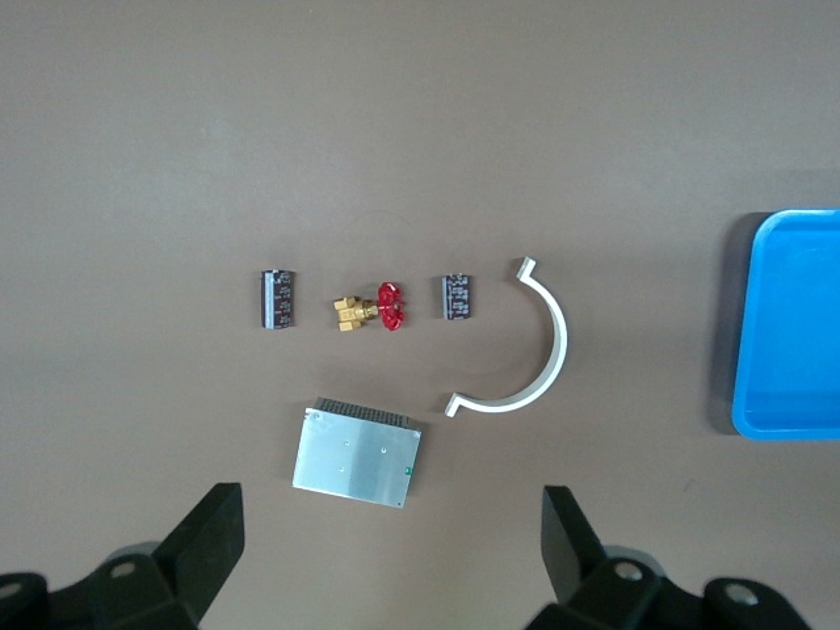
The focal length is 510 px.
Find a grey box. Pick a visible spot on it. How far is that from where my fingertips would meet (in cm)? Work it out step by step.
Where the fingertips would meet: at (392, 512), depth ≈ 16.4 cm
Grey box: at (357, 452), depth ≈ 56.9 cm
Ahead = object depth - fingertip depth = 56.9 - 16.4 = 40.5 cm
Right of the fingertips ≈ -6.4 cm
Down from the fingertips ≈ 8.5 cm
Distance = √(ahead² + right² + down²) = √(40.5² + (-6.4)² + 8.5²) = 41.9 cm
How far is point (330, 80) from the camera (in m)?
0.53
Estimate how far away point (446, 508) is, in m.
0.63
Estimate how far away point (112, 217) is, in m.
0.55
